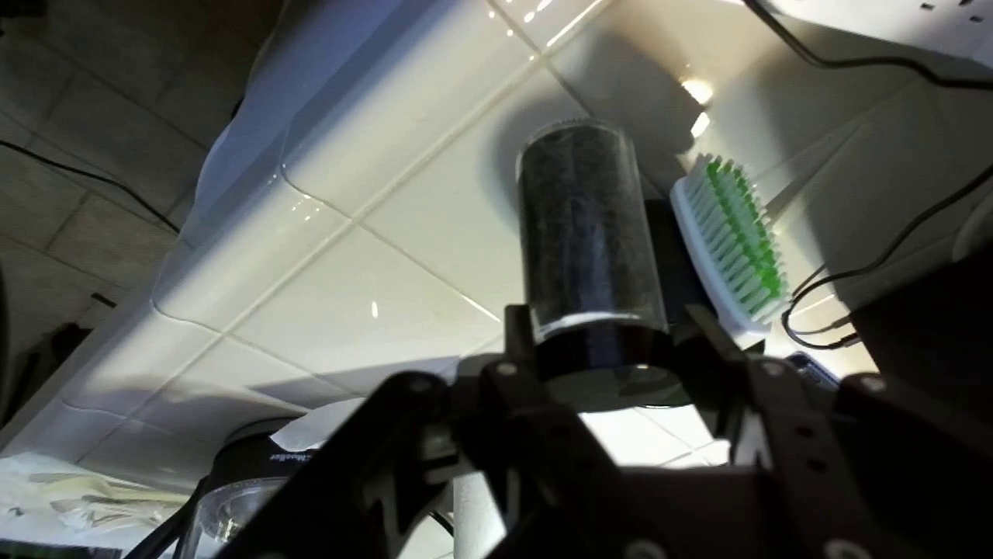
If the image were cropped to keep only x >= width / 2, would the white power strip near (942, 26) be cut out?
Answer: No
If the camera turned away from the white power strip by mistake, from which edge of the view would the white power strip leave, right or left?
Answer: Right
